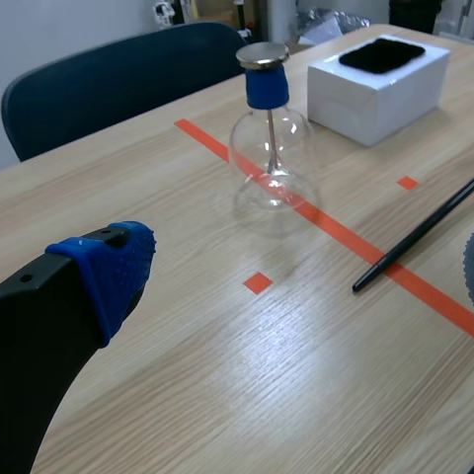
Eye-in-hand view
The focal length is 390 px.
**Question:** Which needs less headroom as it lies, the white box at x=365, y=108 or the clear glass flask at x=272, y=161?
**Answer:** Of the white box at x=365, y=108 and the clear glass flask at x=272, y=161, the white box is less tall.

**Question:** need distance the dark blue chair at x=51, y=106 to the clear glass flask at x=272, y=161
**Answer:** The straight-line distance between the dark blue chair at x=51, y=106 and the clear glass flask at x=272, y=161 is 391 mm.

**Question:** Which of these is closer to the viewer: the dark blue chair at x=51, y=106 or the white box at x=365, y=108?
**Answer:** From the camera's viewpoint, the closer of the dark blue chair at x=51, y=106 and the white box at x=365, y=108 is the white box.

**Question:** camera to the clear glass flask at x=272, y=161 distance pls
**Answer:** Looking through the camera, the clear glass flask at x=272, y=161 is about 374 mm away.

